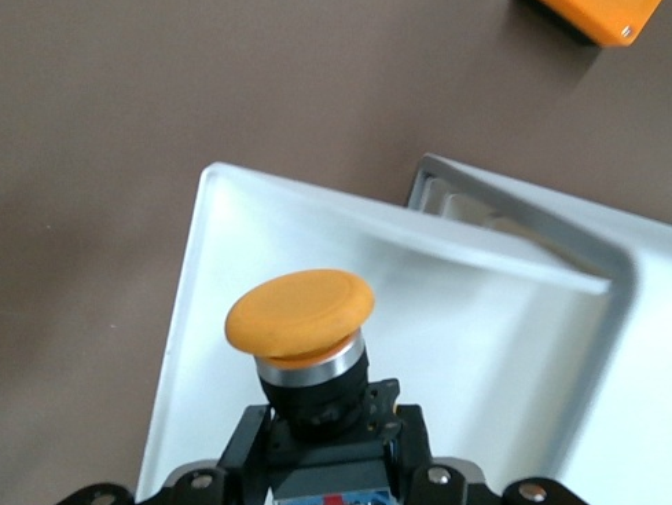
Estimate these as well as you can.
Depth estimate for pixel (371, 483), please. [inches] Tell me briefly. About 6 inches from the camera.
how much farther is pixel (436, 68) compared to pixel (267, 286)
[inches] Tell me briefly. My estimate is 10 inches.
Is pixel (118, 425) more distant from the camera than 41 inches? No
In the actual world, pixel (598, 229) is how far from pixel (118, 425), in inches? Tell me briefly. About 18 inches, straight-line.
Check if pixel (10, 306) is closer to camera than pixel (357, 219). No
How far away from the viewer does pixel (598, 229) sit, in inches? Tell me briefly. Roughly 8 inches.
